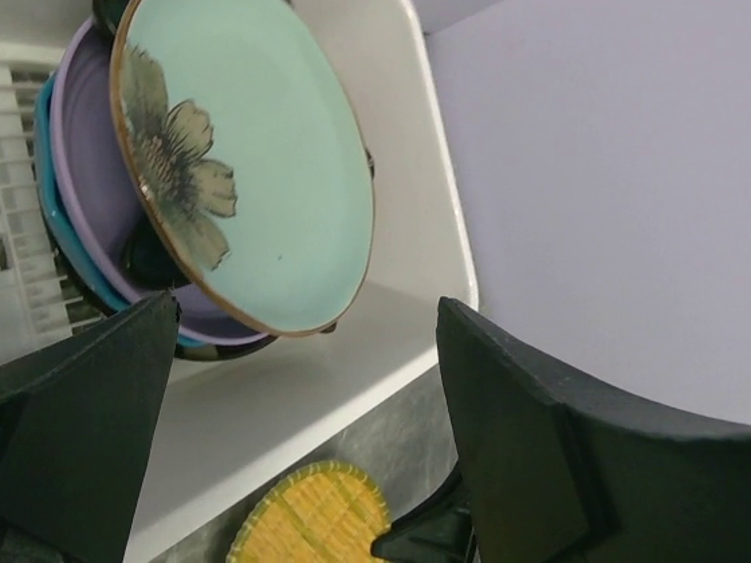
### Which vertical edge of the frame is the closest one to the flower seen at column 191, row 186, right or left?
left

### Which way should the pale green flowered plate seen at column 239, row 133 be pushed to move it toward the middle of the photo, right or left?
right

